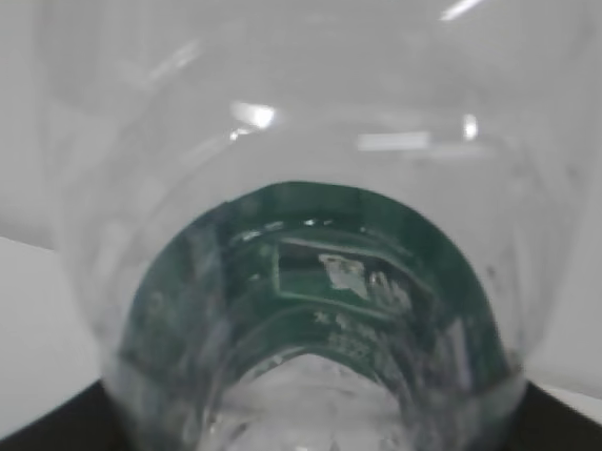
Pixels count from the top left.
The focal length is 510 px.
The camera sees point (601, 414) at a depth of 0.368 metres.
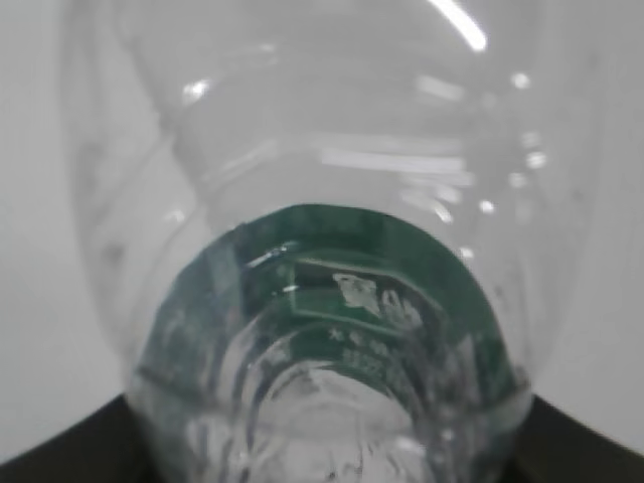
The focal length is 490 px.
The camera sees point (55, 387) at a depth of 0.266 metres.
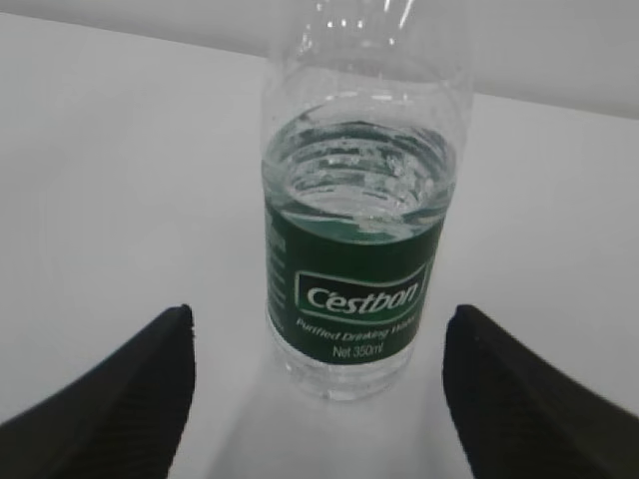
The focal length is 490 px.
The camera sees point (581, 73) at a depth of 0.407 metres.
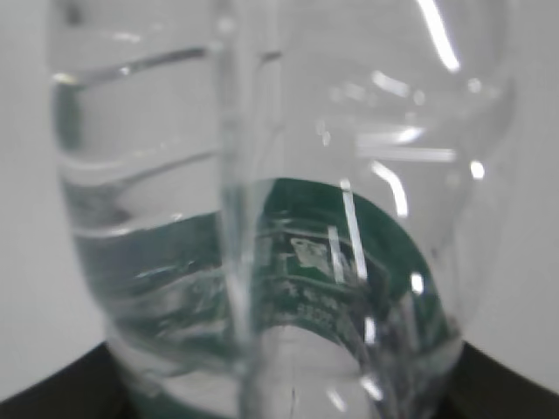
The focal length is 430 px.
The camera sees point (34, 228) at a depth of 0.323 metres.
